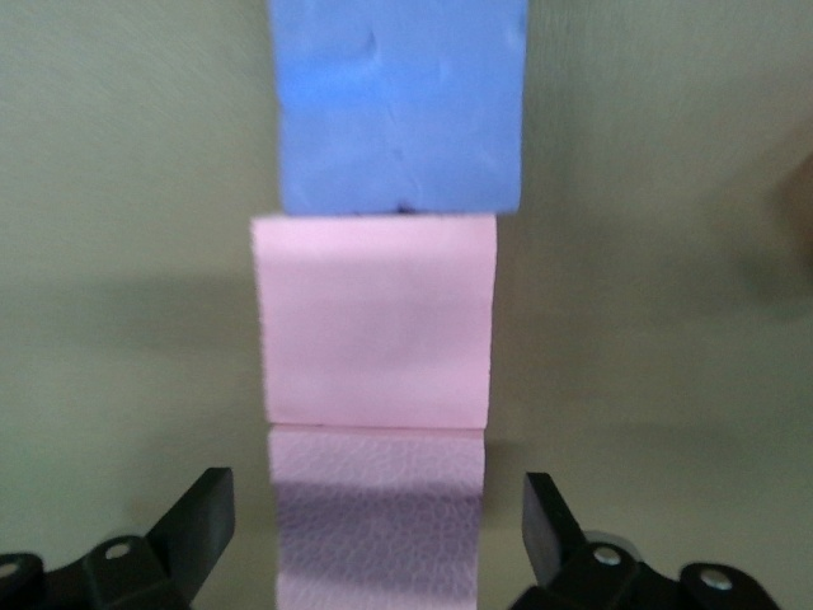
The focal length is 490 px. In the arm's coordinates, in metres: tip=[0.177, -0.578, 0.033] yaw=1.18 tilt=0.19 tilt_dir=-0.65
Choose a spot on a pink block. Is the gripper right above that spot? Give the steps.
Pink block: at (376, 304)
Where the gripper would land: (379, 496)
Offset right in the image ≈ 0.004 m
Offset up in the image ≈ 0.070 m
Image right, in the arm's axes = (cos(yaw), sin(yaw)) = (cos(1.18), sin(1.18)) = (0.381, 0.925)
Image up, in the arm's axes = (-sin(yaw), cos(yaw)) = (-0.925, 0.381)
Move = offset right × image right + offset up × image up = 0.004 × (0.381, 0.925) + 0.070 × (-0.925, 0.381) = (-0.063, 0.030) m
New position = tip + move = (0.177, -0.578) + (-0.063, 0.030) = (0.114, -0.548) m
Distance to move = √((-0.063)² + 0.030²) = 0.070 m
Lined up (within 0.02 m)? 0.070 ≥ 0.02, so no
